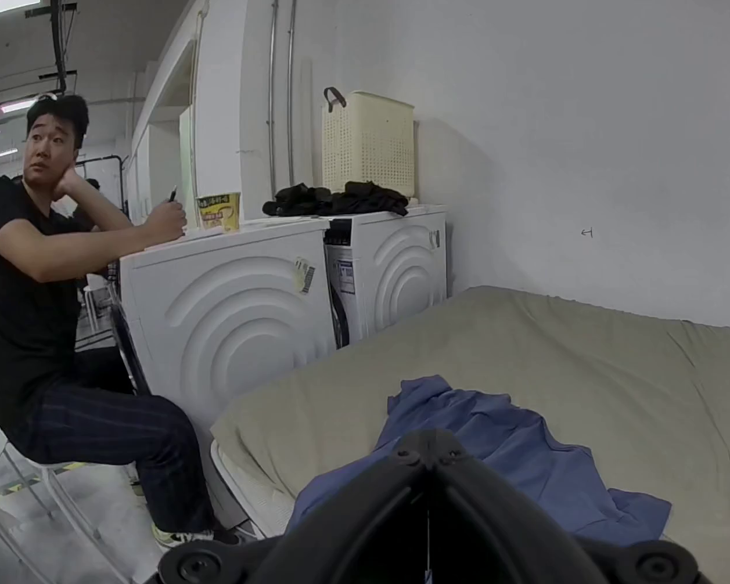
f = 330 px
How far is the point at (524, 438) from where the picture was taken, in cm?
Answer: Approximately 45.0 centimeters
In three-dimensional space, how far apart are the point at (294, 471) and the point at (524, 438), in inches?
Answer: Approximately 14.6 inches
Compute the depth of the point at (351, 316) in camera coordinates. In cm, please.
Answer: Approximately 109.3 centimeters
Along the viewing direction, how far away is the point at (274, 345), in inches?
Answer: Approximately 33.9 inches
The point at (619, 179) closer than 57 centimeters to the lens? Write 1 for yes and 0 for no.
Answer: 0
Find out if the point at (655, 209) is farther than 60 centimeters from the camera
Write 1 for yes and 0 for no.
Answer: 1
